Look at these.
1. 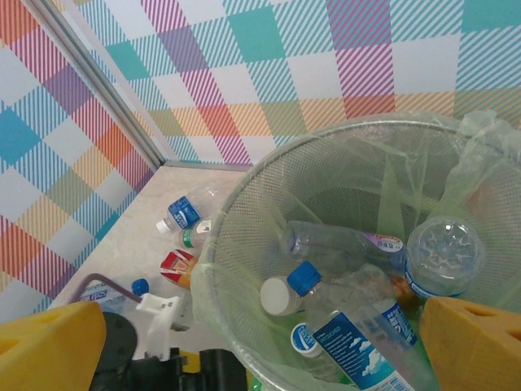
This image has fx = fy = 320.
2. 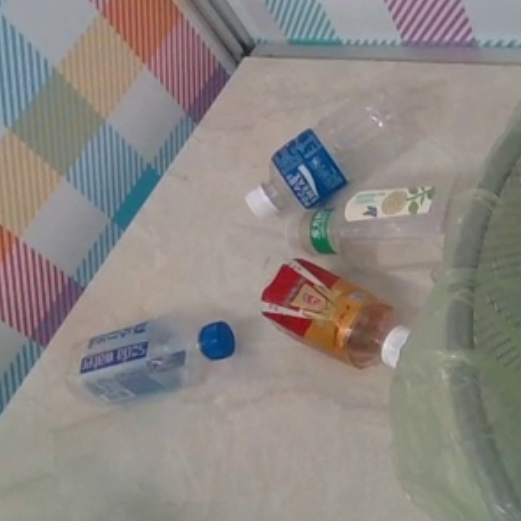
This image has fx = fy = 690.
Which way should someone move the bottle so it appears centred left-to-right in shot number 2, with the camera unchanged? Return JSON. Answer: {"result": "right"}
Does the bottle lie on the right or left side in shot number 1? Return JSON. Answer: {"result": "right"}
